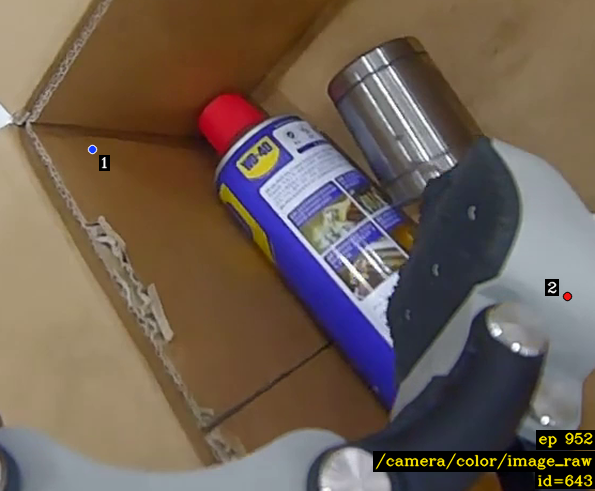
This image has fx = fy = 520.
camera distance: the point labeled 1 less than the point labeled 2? No.
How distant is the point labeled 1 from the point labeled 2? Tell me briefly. ~8.3 inches
